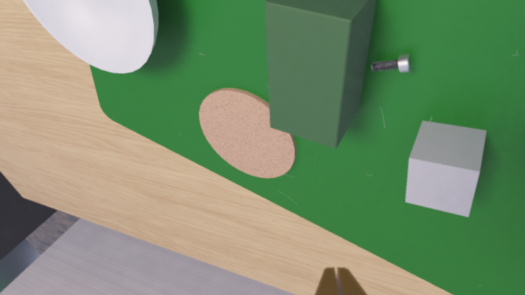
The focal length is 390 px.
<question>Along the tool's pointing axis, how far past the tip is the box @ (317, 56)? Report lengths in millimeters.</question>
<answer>about 143 millimeters</answer>
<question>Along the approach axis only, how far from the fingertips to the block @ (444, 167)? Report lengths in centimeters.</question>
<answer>about 13.7 centimeters</answer>
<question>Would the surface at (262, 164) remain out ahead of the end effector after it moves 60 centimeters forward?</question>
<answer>no</answer>
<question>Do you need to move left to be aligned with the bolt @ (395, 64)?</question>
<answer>no</answer>
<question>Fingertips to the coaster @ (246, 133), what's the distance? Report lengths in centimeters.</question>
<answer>about 26.6 centimeters</answer>
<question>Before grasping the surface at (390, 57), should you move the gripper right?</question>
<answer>yes</answer>
